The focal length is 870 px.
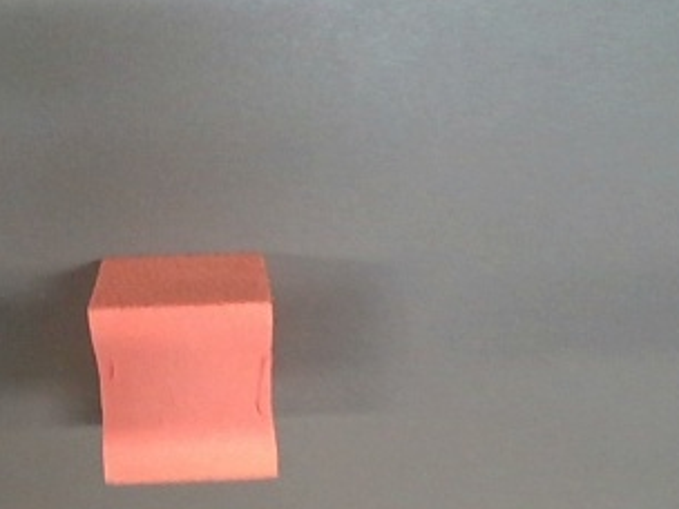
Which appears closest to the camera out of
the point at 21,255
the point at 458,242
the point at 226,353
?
the point at 226,353

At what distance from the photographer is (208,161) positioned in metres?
0.313

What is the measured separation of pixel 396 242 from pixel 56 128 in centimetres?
13.1

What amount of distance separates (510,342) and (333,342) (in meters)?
0.070

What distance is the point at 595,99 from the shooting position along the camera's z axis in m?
0.329

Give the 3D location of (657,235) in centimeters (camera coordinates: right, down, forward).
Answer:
(12.1, -0.6, 34.7)

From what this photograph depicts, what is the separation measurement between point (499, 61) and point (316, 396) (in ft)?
0.467

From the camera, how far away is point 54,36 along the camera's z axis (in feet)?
0.966

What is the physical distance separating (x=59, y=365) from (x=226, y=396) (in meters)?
0.083

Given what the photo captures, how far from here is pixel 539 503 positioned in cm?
37.0

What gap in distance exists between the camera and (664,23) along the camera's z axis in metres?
0.326

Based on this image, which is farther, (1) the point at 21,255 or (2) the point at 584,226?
(2) the point at 584,226

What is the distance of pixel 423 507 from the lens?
363 mm

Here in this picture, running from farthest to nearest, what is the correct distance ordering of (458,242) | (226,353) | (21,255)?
(458,242)
(21,255)
(226,353)

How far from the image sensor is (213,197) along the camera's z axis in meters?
0.317

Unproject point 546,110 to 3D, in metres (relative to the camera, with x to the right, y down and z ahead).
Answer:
(0.074, -0.051, 0.327)

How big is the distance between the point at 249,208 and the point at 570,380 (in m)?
0.149

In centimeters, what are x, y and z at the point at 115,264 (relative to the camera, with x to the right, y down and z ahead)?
(-8.2, 0.4, 31.0)

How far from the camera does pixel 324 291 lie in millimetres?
332

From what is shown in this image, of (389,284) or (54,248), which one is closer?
(54,248)

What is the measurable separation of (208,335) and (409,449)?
119 millimetres

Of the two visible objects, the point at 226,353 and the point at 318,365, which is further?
the point at 318,365

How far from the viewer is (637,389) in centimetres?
36.3
